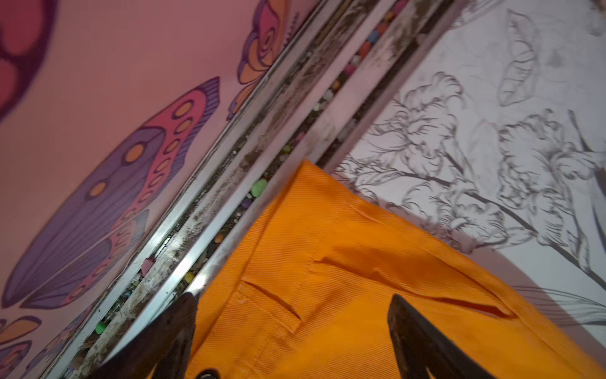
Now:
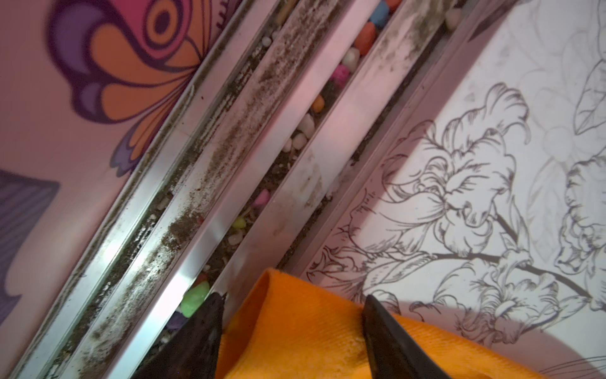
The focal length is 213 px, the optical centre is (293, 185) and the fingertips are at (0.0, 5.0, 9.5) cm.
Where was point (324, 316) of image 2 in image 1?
[331, 186]
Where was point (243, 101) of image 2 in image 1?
[293, 86]
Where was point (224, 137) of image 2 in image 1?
[280, 106]
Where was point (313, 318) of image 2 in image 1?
[323, 186]
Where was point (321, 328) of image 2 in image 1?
[329, 191]
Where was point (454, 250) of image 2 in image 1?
[416, 171]
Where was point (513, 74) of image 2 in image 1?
[450, 67]
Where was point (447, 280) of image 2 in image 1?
[412, 192]
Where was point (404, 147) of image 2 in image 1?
[383, 108]
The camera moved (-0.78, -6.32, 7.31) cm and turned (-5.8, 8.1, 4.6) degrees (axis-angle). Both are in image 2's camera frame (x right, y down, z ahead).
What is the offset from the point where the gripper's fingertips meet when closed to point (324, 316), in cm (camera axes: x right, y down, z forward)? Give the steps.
Same point in image 1: (331, 186)
Lens distortion: small
With the camera's turn undone = (331, 186) rotated by (5.8, -8.1, -4.6) degrees = (300, 163)
Disparity in y = 163 - 316 = -153 px
Pixels from centre = 163 - 185 = -22 px
Depth = (focal length × move down - pixels from centre × move ahead) / disparity = (213 × (-6.32) - (-22) × 7.31) / (-153) = (-1346.16 - (-160.82)) / (-153) = -1185.34 / (-153) = 7.7 cm
Right of the camera ≈ 1.1 cm
Down from the camera ≈ 4.5 cm
Offset = (right, down, depth) - fingertips = (1.1, 4.5, 7.7) - (0.0, 5.0, 9.5) = (1.1, -0.5, -1.8) cm
Between the fingers? maybe
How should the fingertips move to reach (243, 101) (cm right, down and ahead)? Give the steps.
Same point in image 1: (293, 86)
Lens distortion: small, but non-square pixels can throw off triangulation
Depth ≈ 11.7 cm
Right of the camera ≈ -2.7 cm
Down from the camera ≈ -4.3 cm
Offset = (right, down, depth) - fingertips = (-2.7, -4.3, 11.7) - (0.0, 5.0, 9.5) = (-2.7, -9.3, 2.2) cm
Between the fingers? no
